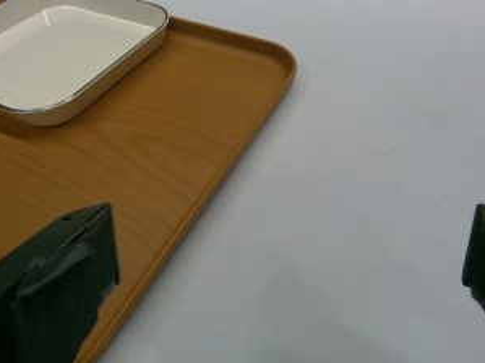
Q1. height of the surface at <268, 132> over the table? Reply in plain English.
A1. Its height is 0.0 inches.

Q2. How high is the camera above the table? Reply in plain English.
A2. The camera is at 6.5 inches.

